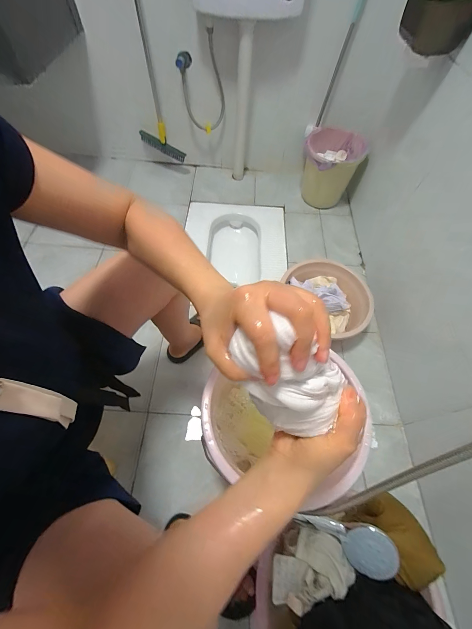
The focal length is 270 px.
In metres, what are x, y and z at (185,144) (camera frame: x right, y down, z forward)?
(-0.249, -0.840, 1.318)

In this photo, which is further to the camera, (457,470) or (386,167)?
(386,167)

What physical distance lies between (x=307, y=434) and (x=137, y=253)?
28.2 cm

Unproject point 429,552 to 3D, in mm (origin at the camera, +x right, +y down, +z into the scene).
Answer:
(366, 450, 505)

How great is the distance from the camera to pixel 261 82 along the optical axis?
1097 mm

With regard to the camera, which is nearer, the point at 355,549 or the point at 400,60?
the point at 355,549

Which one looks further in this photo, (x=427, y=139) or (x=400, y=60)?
(x=427, y=139)

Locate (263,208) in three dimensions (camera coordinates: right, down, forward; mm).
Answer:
(130, -495, 1253)

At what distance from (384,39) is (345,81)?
0.856ft

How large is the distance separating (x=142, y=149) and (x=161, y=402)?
4.040 feet

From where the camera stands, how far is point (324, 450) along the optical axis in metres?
0.244

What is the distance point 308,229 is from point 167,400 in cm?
100.9

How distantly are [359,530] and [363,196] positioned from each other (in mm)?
1243

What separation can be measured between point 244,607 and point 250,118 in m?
1.643

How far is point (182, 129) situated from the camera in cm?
125.9

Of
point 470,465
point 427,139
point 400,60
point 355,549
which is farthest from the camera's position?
point 427,139

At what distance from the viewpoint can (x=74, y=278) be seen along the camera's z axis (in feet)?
1.489

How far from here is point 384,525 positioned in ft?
1.761

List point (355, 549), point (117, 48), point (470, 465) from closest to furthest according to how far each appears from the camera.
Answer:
point (355, 549), point (470, 465), point (117, 48)

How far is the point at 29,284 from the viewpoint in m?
0.261

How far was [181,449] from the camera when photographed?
0.733 meters

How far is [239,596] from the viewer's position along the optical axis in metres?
0.570

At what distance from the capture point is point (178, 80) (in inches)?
42.70
